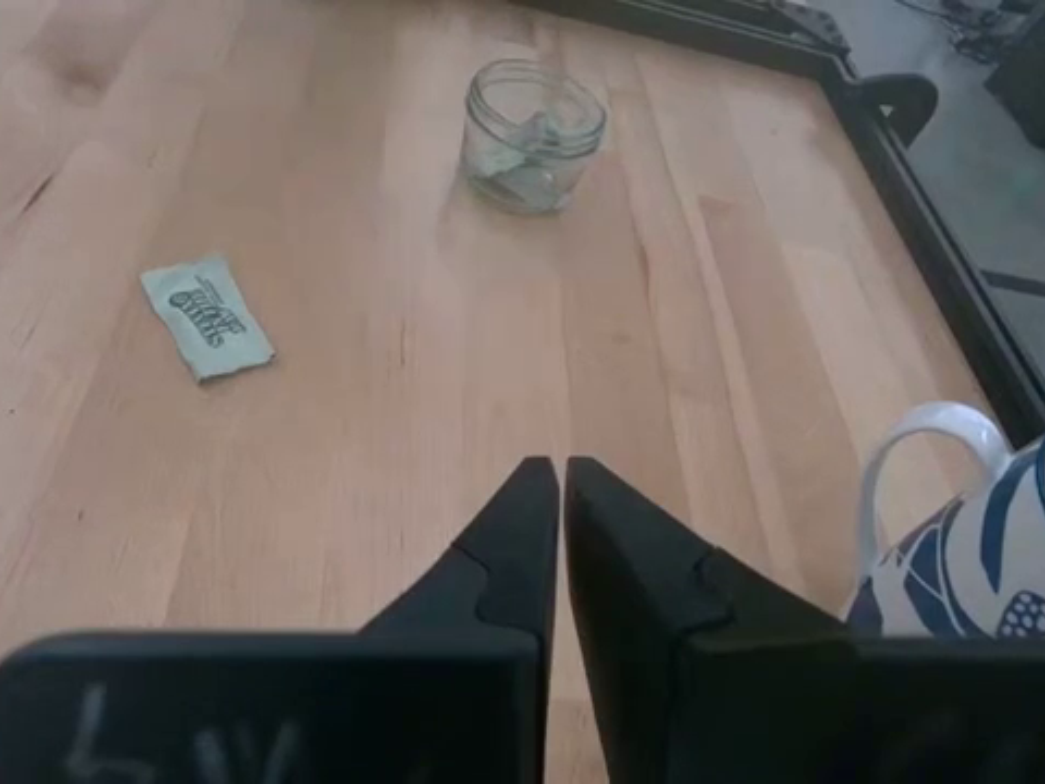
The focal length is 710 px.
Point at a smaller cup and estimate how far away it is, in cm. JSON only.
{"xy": [536, 118], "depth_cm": 35.6}
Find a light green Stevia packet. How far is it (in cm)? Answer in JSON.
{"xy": [192, 290], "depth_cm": 29.3}
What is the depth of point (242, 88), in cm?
38.4
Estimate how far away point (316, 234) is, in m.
0.33
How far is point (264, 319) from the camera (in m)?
0.29
